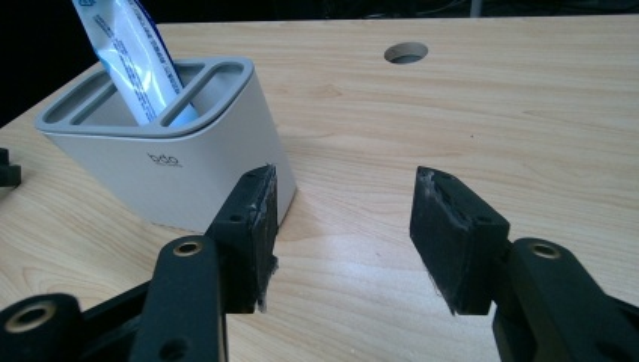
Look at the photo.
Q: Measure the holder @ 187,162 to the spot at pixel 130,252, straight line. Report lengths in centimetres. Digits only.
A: 14.3
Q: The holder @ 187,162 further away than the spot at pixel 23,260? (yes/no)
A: No.
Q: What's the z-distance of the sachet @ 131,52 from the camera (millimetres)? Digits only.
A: 207
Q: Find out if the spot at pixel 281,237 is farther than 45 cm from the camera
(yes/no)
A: No.
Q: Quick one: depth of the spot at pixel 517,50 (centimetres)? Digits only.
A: 33.5
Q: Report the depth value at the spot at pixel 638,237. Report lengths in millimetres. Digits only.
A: 191
